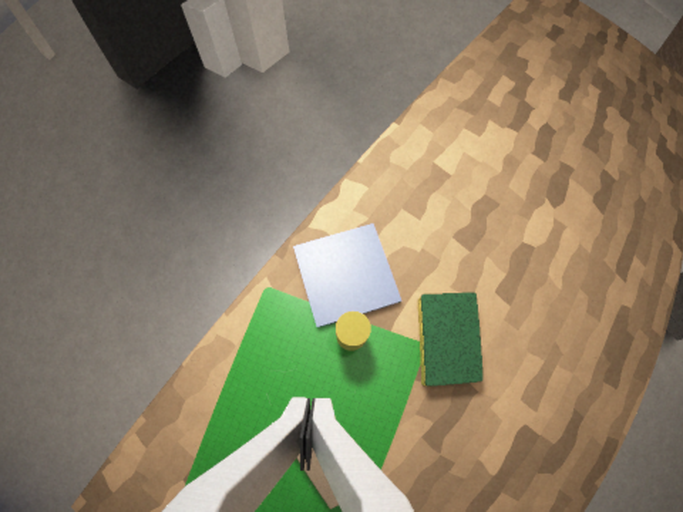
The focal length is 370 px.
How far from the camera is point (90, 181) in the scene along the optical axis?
135.1cm

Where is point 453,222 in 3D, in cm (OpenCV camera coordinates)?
(15.7, -4.7, 49.6)

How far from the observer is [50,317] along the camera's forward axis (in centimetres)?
114.2

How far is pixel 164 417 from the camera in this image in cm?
40.5

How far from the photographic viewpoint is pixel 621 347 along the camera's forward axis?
0.43 meters

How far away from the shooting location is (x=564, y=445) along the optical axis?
38.8 centimetres

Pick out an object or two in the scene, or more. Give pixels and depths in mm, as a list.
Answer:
- sponge (450, 339): 416 mm
- cylinder (352, 330): 381 mm
- tile (346, 275): 459 mm

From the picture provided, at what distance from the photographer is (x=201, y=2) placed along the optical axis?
1.18 metres

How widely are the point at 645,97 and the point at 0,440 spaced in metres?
2.55

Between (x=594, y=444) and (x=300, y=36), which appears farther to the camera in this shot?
(x=300, y=36)

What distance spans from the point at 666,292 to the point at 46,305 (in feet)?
6.33

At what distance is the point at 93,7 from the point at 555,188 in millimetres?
1743

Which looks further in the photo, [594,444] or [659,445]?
[659,445]

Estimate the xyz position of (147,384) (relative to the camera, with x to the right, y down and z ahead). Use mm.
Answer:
(-663, 443, 1076)

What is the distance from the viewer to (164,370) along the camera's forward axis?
3.592 ft

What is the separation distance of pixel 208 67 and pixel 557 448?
6.220 ft

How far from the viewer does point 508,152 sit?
539 mm
